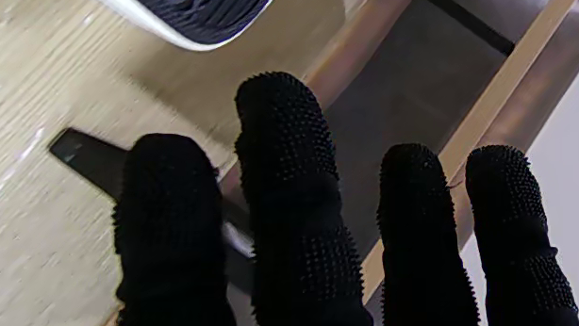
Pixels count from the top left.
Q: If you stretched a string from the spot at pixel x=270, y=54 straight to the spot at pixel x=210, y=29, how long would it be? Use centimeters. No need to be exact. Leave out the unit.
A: 21
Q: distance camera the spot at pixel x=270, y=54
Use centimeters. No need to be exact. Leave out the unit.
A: 41
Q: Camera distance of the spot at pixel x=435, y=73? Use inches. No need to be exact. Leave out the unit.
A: 20
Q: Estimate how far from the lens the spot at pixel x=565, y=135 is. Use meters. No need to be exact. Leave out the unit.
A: 0.47
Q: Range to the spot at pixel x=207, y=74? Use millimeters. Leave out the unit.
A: 362
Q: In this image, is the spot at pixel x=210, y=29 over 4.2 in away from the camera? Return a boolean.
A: True
